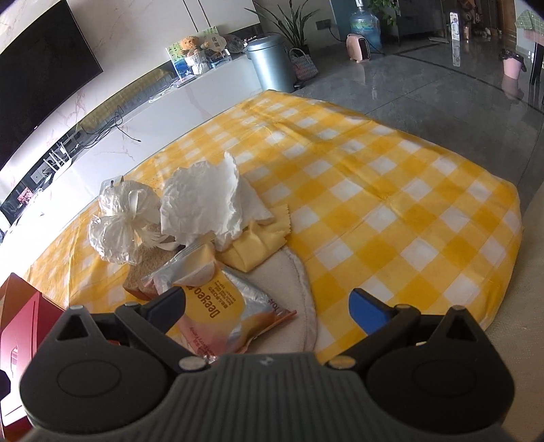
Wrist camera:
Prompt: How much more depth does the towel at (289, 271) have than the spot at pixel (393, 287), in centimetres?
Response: Roughly 3.5 centimeters

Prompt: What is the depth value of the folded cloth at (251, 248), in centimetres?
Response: Roughly 23.9 centimeters

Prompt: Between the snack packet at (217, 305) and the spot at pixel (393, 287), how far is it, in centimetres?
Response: Roughly 14.4 centimeters

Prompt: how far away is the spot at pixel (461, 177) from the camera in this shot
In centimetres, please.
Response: Roughly 22.9 centimeters

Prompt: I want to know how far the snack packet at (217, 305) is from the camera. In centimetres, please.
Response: Roughly 19.1 centimeters

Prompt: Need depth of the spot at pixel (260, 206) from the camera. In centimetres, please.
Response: Roughly 27.3 centimeters

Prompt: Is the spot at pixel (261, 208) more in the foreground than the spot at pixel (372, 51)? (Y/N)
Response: Y

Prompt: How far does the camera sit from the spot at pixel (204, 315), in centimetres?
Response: Roughly 18.4 centimeters

